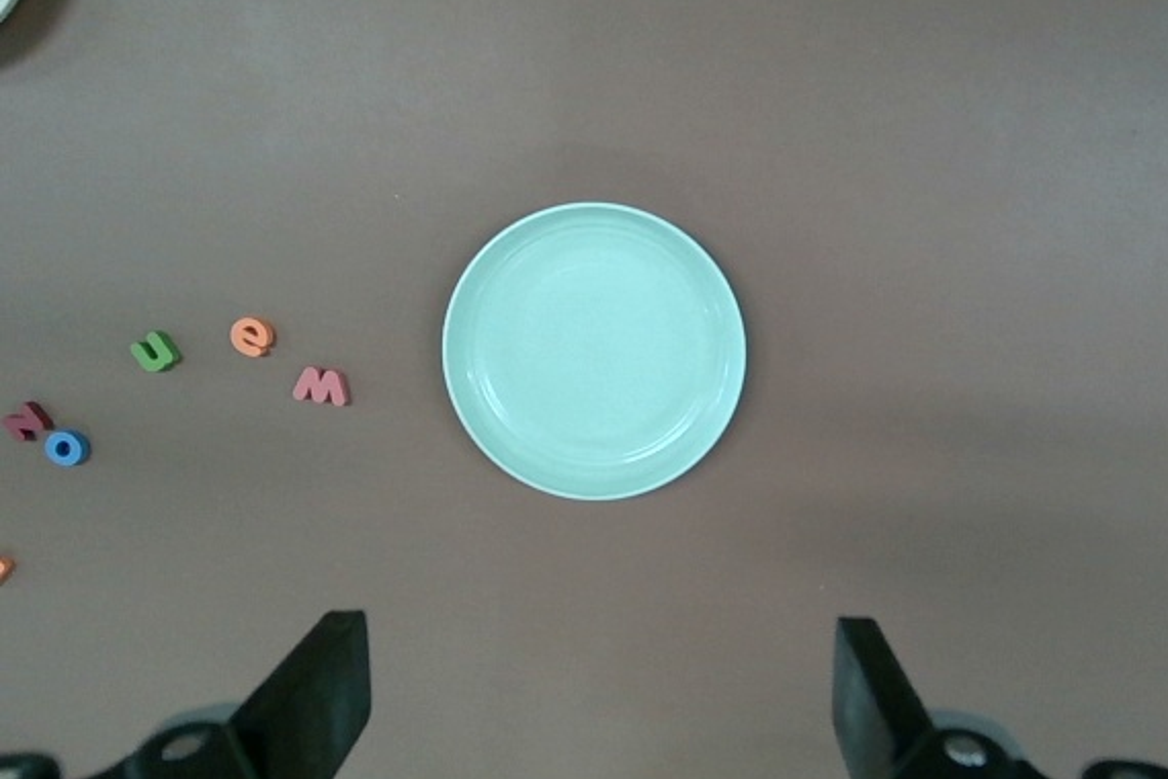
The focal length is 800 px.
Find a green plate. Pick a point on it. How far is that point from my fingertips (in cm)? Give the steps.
Where the fingertips would meet: at (608, 634), depth ≈ 16.4 cm
Green plate: at (593, 353), depth ≈ 54.1 cm
Forward = object depth - fingertip depth = 54.1 - 16.4 = 37.7 cm
Right of the fingertips ≈ -3.5 cm
Down from the fingertips ≈ -5.4 cm
Distance = √(forward² + right² + down²) = √(37.7² + (-3.5)² + (-5.4)²) = 38.2 cm
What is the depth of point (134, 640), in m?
0.587
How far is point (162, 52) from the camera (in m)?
0.515
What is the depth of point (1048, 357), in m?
0.545
